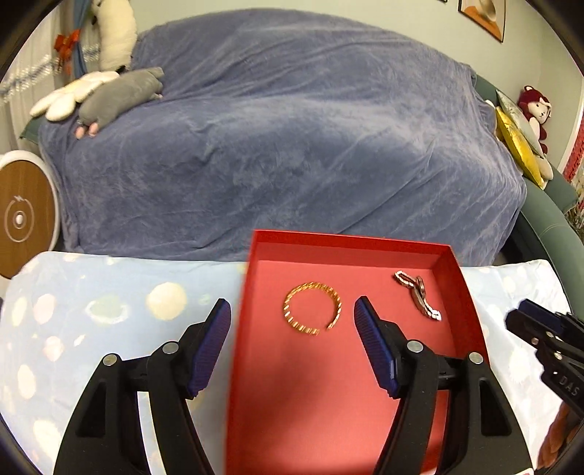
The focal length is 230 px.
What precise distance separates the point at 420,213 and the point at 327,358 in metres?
0.674

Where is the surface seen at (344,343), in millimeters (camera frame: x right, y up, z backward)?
(50, -96, -205)

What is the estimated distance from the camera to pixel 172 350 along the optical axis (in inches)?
2.78

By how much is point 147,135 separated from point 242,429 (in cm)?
76.2

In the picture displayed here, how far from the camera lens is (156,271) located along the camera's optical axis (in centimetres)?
23.7

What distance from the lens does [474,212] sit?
2.236 feet

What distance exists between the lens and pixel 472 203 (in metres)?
0.665

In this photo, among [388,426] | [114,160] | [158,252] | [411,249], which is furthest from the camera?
[158,252]

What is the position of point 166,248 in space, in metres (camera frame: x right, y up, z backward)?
(-0.468, -0.010, -0.741)

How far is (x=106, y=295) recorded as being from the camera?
20.2 centimetres

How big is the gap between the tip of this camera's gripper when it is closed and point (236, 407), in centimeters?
10.6

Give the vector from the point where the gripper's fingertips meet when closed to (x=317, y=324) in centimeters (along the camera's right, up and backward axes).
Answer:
(2.4, -4.4, -8.6)

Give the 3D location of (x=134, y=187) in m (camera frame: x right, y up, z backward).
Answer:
(-0.539, 0.198, -0.614)

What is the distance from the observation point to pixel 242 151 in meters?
0.583

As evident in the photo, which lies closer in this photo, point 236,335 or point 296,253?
point 236,335

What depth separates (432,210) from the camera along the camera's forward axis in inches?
26.84

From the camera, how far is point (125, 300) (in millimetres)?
205

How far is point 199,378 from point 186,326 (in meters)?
0.155

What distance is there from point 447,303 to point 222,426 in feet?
0.914

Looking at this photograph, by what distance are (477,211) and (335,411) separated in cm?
91.7

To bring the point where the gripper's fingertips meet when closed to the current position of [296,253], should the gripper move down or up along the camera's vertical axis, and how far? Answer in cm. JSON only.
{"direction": "up", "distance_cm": 2.7}

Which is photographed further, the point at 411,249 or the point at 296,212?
the point at 296,212

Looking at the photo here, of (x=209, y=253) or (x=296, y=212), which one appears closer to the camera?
(x=296, y=212)

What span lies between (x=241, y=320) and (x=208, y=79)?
103.8cm

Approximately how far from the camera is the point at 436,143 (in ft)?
2.115

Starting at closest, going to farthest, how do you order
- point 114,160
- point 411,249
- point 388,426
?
1. point 388,426
2. point 411,249
3. point 114,160

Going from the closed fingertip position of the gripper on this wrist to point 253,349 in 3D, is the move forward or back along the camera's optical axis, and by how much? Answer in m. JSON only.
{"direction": "forward", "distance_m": 0.063}
